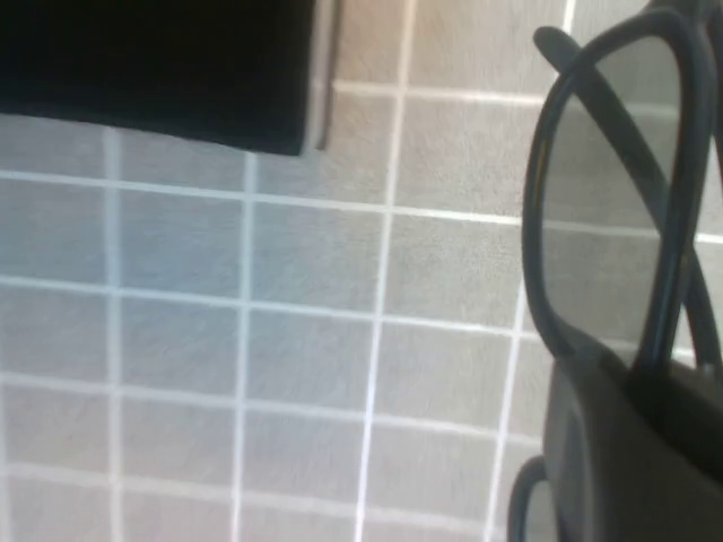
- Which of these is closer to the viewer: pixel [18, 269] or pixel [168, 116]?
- pixel [168, 116]
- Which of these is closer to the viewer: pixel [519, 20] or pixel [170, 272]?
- pixel [519, 20]
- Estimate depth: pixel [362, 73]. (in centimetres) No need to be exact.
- 23 cm
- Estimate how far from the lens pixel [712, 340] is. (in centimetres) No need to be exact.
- 24 cm
